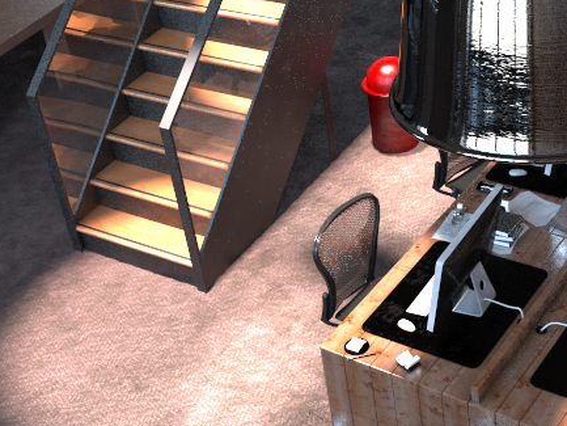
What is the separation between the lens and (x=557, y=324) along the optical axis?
589 cm

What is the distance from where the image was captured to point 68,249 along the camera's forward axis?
27.3ft

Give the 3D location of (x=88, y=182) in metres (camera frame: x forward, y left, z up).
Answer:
(8.20, 1.38, 0.21)

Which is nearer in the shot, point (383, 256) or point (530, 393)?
point (530, 393)

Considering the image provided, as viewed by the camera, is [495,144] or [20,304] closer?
[495,144]

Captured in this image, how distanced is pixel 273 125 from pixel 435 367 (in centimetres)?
269

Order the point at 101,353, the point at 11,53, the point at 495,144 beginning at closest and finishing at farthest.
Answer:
1. the point at 495,144
2. the point at 101,353
3. the point at 11,53

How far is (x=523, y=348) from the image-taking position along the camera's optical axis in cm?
579

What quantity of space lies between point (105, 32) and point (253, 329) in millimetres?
2344

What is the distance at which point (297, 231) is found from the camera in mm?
8100

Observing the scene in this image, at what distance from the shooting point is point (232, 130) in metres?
7.57

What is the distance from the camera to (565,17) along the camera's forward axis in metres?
1.55

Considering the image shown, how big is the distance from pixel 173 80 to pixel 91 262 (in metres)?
1.42

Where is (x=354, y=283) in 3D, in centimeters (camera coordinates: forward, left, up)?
(675, -41, -41)

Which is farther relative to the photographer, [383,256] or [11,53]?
[11,53]

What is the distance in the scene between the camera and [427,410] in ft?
18.9

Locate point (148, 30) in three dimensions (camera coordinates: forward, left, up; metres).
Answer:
(8.37, 0.97, 1.31)

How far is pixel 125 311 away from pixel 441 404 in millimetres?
2706

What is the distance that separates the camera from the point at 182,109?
708 cm

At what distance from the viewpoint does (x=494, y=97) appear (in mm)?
1629

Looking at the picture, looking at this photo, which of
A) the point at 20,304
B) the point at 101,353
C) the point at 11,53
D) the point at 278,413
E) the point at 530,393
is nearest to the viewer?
the point at 530,393

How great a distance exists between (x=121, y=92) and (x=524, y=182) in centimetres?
300

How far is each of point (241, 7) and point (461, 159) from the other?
1728 mm
